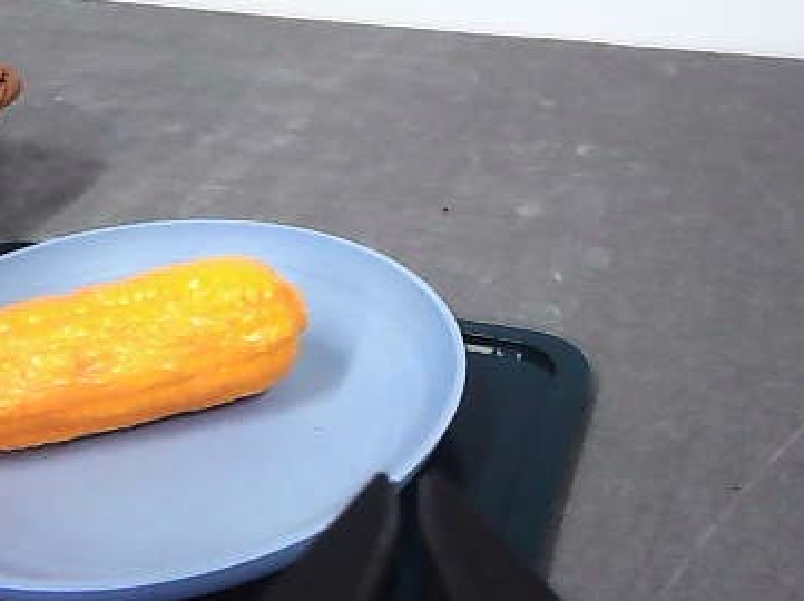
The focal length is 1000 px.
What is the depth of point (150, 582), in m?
0.241
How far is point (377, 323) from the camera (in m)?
0.370
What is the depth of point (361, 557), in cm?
9.6
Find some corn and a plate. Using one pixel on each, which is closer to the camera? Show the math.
Corn: at (81, 352), depth ≈ 30.4 cm
Plate: at (361, 399), depth ≈ 34.2 cm
Compare the depths: 30.4 < 34.2
Closer to the camera: corn
